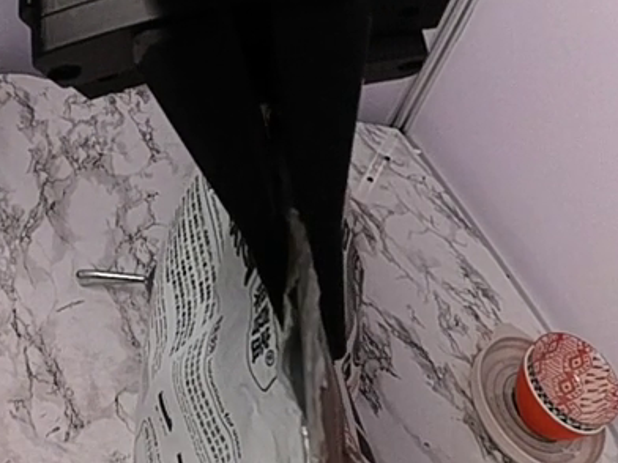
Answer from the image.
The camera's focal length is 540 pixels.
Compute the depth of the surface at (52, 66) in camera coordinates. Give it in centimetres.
10.6 cm
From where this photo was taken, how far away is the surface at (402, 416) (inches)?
19.3 in
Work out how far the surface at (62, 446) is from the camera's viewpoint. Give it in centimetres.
34.8 cm
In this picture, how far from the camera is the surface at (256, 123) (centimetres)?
10.4 cm
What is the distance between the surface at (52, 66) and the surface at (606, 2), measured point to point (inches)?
30.8 in
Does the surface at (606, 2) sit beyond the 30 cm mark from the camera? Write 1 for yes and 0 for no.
1
